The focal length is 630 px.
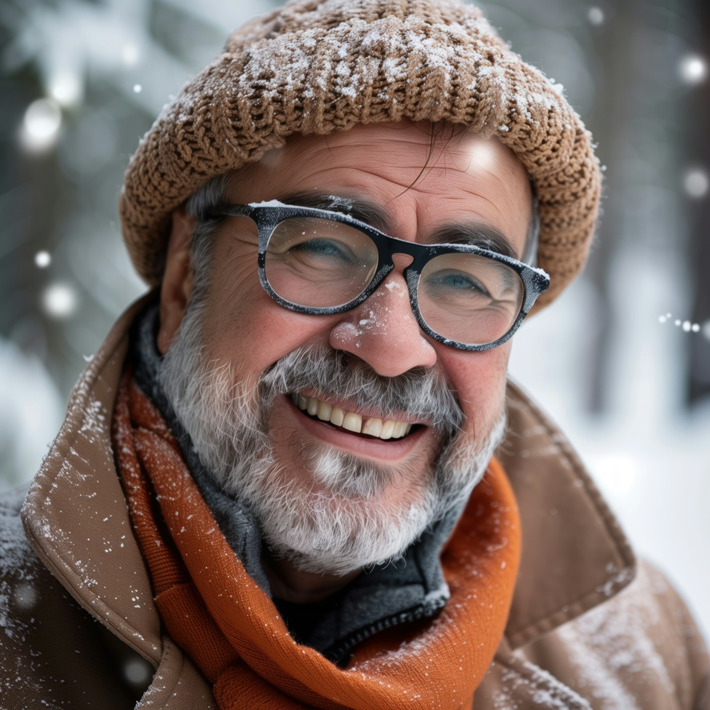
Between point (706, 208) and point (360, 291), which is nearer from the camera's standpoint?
point (360, 291)

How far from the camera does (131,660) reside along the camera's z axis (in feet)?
4.70

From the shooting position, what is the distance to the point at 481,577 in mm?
1698

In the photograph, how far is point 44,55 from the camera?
3.38 meters

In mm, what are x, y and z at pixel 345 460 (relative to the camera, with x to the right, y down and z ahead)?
(-22, 254, 1526)

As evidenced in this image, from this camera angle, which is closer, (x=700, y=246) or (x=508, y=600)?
(x=508, y=600)

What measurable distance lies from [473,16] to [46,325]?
2.99 m

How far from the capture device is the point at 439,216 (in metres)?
1.56

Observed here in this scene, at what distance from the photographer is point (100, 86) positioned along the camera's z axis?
11.4ft

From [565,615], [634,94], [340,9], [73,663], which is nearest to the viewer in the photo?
[73,663]

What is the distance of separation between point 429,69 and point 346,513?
1.06m

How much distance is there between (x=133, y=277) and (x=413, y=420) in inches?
107

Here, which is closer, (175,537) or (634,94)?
(175,537)

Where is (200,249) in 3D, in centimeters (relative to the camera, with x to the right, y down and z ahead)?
(-43, -30, 177)

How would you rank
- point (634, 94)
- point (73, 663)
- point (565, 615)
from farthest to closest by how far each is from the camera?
point (634, 94) → point (565, 615) → point (73, 663)

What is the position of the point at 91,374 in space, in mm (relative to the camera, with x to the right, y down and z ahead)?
(-663, 49, 1592)

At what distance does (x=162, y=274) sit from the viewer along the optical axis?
85.0 inches

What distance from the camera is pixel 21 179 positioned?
11.6 feet

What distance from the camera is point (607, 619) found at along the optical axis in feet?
7.07

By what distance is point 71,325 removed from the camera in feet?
12.2

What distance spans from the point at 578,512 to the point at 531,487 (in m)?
0.18

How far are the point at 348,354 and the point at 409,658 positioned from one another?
70 cm

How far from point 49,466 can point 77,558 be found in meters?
0.20
